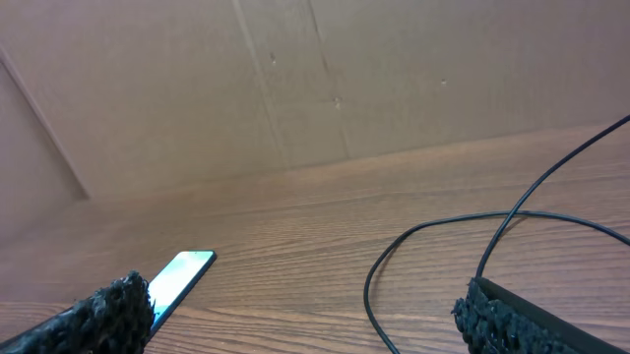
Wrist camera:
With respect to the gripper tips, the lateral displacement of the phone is 19.1cm to the left.
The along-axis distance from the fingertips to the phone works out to 25.6cm.
